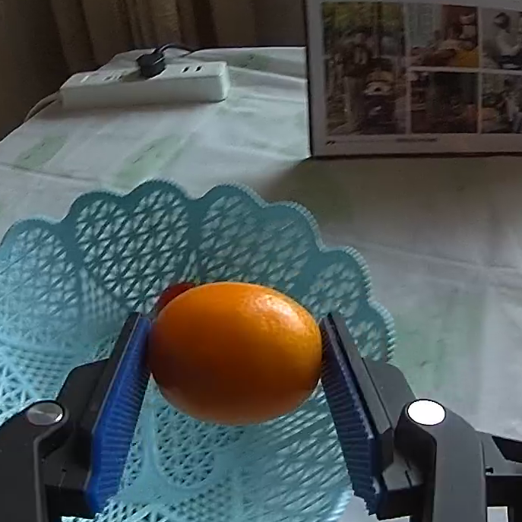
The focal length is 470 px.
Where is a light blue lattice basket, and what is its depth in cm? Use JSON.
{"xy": [24, 319], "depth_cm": 23.5}
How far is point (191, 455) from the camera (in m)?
0.19
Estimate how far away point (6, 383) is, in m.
0.21
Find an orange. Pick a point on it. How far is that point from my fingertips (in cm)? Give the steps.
Where the fingertips would meet: at (231, 330), depth ≈ 13.1 cm
Orange: at (236, 354), depth ≈ 10.2 cm
Forward = object depth - fingertip depth = 10.2 - 13.1 = -2.9 cm
Right of the fingertips ≈ 0.1 cm
Down from the fingertips ≈ -0.2 cm
Distance = √(forward² + right² + down²) = √((-2.9)² + 0.1² + (-0.2)²) = 2.9 cm
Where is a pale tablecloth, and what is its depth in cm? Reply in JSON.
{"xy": [503, 243], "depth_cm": 27.5}
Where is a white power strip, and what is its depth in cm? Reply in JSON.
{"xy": [146, 87], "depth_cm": 48.0}
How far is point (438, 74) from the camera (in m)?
0.34
